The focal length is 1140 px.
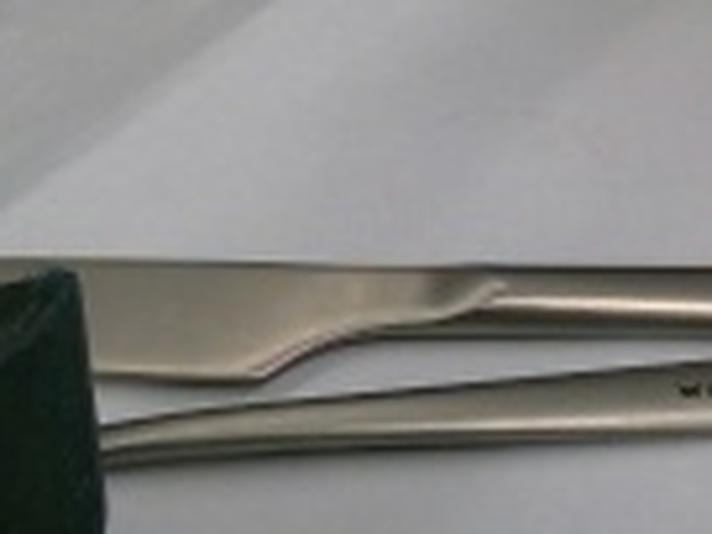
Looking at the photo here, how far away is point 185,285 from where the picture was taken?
0.18 meters

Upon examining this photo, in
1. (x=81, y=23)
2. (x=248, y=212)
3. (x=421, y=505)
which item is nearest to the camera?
(x=421, y=505)

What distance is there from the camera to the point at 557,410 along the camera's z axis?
162mm

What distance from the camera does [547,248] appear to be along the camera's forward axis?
187mm

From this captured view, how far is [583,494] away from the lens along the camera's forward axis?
156 millimetres

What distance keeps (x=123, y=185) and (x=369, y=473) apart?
2.80 inches

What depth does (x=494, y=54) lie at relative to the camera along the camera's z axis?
0.22 m

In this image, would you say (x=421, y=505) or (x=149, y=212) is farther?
(x=149, y=212)

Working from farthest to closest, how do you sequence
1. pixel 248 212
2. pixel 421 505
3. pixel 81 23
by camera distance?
pixel 81 23
pixel 248 212
pixel 421 505

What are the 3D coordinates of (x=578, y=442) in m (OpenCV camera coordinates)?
(0.032, 0.025, 0.162)

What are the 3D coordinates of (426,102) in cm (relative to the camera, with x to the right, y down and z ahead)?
(1.4, -3.1, 21.1)

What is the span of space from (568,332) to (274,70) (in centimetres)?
8.0

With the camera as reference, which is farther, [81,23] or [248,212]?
[81,23]

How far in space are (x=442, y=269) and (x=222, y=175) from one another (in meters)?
0.04

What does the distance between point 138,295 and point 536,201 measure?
0.07 m

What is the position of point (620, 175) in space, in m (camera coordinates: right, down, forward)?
(0.047, -0.016, 0.197)

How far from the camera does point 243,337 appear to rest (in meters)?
0.17

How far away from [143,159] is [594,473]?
9.6cm

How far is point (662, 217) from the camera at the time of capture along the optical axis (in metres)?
0.19

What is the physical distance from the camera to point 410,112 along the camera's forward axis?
8.24 inches

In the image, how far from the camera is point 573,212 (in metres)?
0.19

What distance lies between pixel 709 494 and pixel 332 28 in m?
0.12
